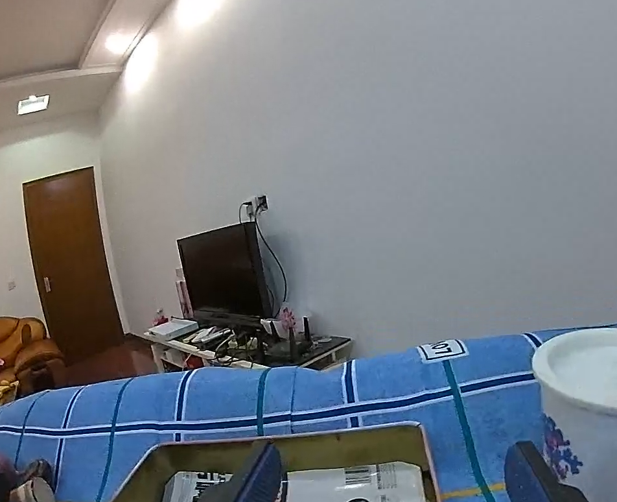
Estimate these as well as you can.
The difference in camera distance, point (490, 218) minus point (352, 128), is -0.35 meters.
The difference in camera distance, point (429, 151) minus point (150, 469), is 1.00 meters.
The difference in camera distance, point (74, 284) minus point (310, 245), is 2.22 meters.
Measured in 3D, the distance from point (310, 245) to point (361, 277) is 0.30 meters.
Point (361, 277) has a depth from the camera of 1.54 meters.
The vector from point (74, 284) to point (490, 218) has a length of 4.29 meters.
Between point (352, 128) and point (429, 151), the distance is 0.35 meters.
